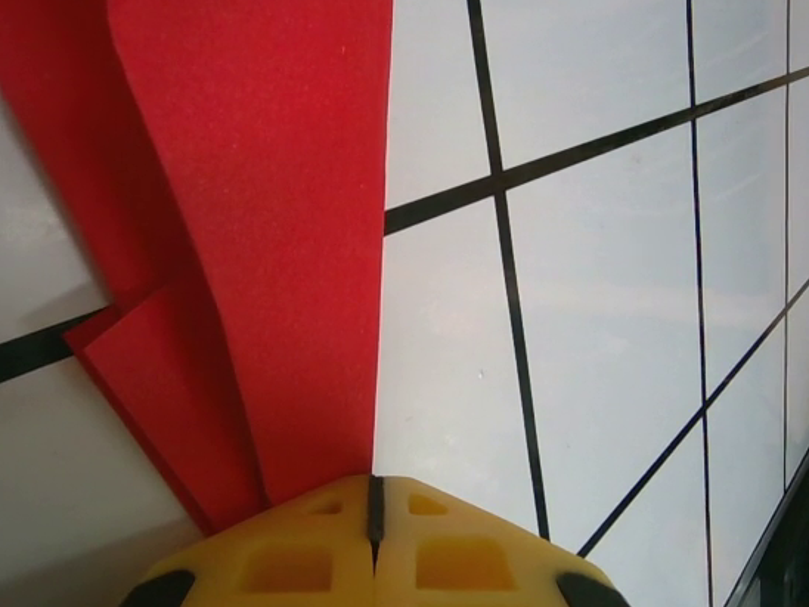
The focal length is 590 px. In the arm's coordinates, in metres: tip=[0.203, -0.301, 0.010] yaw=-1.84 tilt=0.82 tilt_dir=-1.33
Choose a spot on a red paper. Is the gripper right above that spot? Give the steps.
Red paper: at (253, 40)
Going straight down, the gripper lands at: (358, 499)
Offset right in the image ≈ -0.024 m
Offset up in the image ≈ 0.067 m
Image right, in the arm's axes = (cos(yaw), sin(yaw)) = (cos(-1.84), sin(-1.84)) = (-0.266, -0.964)
Image up, in the arm's axes = (-sin(yaw), cos(yaw)) = (0.964, -0.266)
Move = offset right × image right + offset up × image up = -0.024 × (-0.266, -0.964) + 0.067 × (0.964, -0.266) = (0.071, 0.005) m
Goal = tip + move = (0.203, -0.301) + (0.071, 0.005) = (0.274, -0.296) m
Distance to move = √(0.071² + 0.005²) = 0.071 m
Lined up (within 0.02 m)? 0.071 ≥ 0.02, so no
